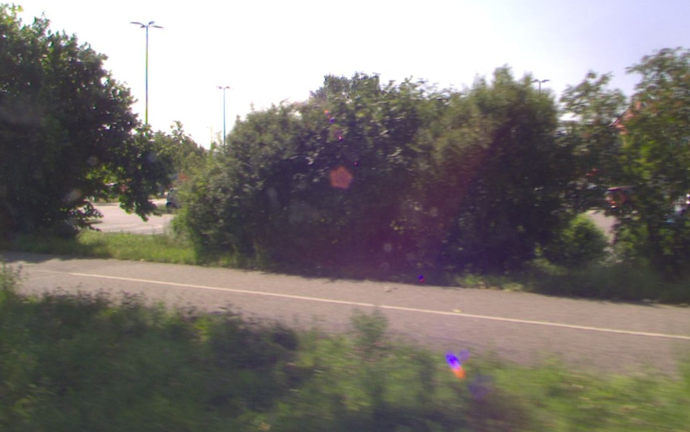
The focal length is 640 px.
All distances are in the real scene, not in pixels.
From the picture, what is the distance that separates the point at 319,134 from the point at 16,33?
11.2 meters

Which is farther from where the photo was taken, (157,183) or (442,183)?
(157,183)

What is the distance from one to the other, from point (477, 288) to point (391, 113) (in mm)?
3798

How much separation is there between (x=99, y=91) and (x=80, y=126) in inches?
56.0

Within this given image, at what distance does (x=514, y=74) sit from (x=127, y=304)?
6.65 metres

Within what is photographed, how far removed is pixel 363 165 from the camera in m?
11.8

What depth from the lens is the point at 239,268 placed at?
12027mm

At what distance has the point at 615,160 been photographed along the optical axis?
8922 mm

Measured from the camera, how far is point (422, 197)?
10.9 metres

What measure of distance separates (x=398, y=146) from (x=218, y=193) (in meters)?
3.78

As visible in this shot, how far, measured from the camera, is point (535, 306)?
7949 millimetres

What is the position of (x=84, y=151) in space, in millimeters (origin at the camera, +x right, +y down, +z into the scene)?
(-7478, -1789, 18722)

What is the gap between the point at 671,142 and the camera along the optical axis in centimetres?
893

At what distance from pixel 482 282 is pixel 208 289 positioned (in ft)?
13.3

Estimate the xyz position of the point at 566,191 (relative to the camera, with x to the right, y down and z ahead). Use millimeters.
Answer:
(3467, -378, 9915)

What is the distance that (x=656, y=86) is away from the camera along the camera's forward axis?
920 centimetres

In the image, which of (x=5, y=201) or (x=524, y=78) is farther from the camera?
(x=5, y=201)

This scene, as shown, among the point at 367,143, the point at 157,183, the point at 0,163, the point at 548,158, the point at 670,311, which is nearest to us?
the point at 670,311

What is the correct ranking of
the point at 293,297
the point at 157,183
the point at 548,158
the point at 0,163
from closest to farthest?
the point at 293,297
the point at 548,158
the point at 0,163
the point at 157,183

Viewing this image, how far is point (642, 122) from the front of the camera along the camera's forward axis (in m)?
8.94

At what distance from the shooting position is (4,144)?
17.5 metres

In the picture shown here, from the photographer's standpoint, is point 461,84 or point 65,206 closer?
point 461,84

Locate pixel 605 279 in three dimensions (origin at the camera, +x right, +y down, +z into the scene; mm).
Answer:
(3534, 828, 8643)
